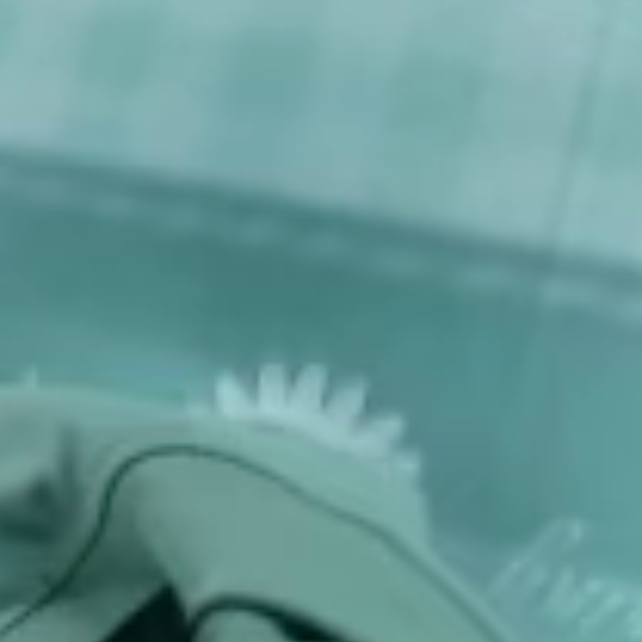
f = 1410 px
How far away from the viewer does pixel (x=620, y=385) sit? Roughly is fine. Tell me briefly.
=> The camera is 57 cm from pixel (x=620, y=385).
Tell me the distance between pixel (x=225, y=157) and pixel (x=632, y=391). Roughly is fine. Tell me briefly.
=> Approximately 21 cm.
What depth does the camera see pixel (x=429, y=33) at? Roughly is fine. Tell me briefly.
=> I'd estimate 63 cm.
